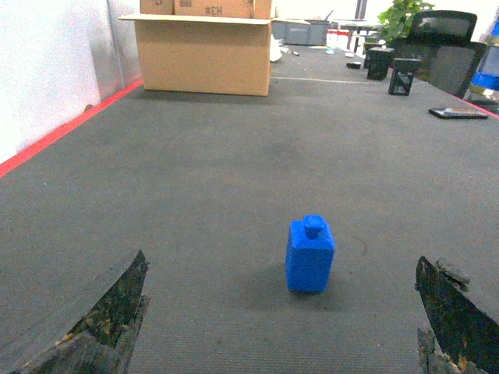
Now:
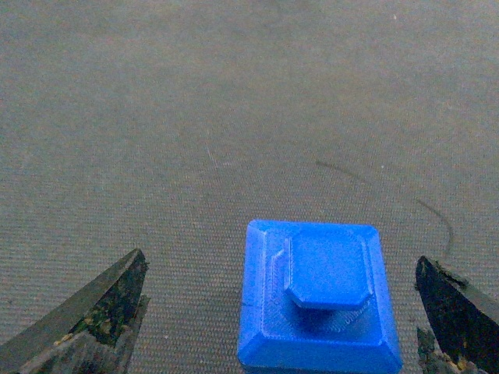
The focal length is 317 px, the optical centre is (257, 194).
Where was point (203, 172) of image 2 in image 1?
[258, 225]
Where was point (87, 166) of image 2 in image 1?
[205, 223]
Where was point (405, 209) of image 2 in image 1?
[347, 238]
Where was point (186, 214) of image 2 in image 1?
[255, 240]
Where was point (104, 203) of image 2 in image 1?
[218, 236]
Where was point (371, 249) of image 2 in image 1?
[327, 223]
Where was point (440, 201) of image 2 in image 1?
[361, 235]
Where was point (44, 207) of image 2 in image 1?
[192, 237]
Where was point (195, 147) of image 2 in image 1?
[252, 216]
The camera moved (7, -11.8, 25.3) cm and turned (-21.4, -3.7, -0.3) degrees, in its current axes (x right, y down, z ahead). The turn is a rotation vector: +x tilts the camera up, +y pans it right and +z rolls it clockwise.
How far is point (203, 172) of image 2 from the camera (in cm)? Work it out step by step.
Same point in image 1: (258, 225)
Lens distortion: small
With the camera's turn undone = (258, 225) rotated by (21.4, 3.7, 0.3) degrees = (279, 104)
Parallax in x = 279 − 203 = 76 px
Pixels from centre = 279 − 257 = 22 px
Depth = (focal length × move right − pixels from centre × move ahead) / parallax = (317 × 7 − 22 × 25.3) / 76 = (2219 − 556.6) / 76 = 1662.4 / 76 = 21.9 cm
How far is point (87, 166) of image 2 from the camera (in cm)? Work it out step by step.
Same point in image 1: (205, 223)
Lens distortion: small
With the camera's turn undone = (205, 223) rotated by (21.4, 3.7, 0.3) degrees = (225, 102)
Parallax in x = 225 − 87 = 138 px
Pixels from centre = 225 − 257 = -32 px
Depth = (focal length × move right − pixels from centre × move ahead) / parallax = (317 × 7 − (-32) × 25.3) / 138 = (2219 − (-809.6)) / 138 = 3028.6 / 138 = 21.9 cm
